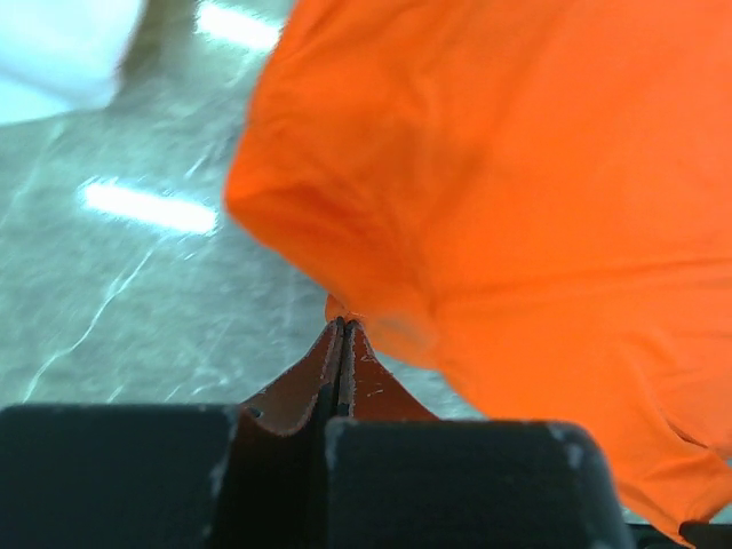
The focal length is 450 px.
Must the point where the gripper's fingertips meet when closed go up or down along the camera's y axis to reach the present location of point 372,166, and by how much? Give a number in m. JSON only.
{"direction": "up", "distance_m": 0.084}

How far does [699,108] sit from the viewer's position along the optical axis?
0.288 meters

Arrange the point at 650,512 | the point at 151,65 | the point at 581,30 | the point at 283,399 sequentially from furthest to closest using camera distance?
1. the point at 650,512
2. the point at 581,30
3. the point at 151,65
4. the point at 283,399

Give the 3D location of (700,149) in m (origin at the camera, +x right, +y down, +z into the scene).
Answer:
(0.227, -0.086, 0.298)

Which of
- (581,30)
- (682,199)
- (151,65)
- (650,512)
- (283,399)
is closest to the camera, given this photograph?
(283,399)

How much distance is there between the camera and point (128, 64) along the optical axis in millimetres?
226

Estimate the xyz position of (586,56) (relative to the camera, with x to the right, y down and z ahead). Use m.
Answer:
(0.132, -0.132, 0.264)

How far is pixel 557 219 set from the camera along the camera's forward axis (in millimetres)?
300

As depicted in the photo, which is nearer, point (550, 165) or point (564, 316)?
point (550, 165)

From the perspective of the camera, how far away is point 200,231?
0.266 metres

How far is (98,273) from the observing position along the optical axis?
0.863 feet

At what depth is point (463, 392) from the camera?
0.355m

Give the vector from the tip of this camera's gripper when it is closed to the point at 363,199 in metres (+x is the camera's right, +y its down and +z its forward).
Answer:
(0.005, -0.066, 0.128)

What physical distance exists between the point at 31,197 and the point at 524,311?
12.37 inches

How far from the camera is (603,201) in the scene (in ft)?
0.986

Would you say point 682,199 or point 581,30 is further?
point 682,199

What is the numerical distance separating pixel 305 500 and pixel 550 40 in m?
0.284

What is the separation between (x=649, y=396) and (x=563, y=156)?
220mm

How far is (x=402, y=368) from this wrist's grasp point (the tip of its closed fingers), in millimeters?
199

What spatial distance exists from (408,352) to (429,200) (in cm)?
11.3

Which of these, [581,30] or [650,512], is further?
[650,512]

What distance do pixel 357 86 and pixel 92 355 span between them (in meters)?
0.232

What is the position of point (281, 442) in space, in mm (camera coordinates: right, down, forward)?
(-8, 16, 43)

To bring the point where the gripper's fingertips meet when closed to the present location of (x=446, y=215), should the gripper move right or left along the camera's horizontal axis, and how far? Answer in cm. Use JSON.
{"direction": "right", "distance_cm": 5.9}

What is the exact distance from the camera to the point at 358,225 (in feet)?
0.933

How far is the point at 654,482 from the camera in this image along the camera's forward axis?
0.415 meters
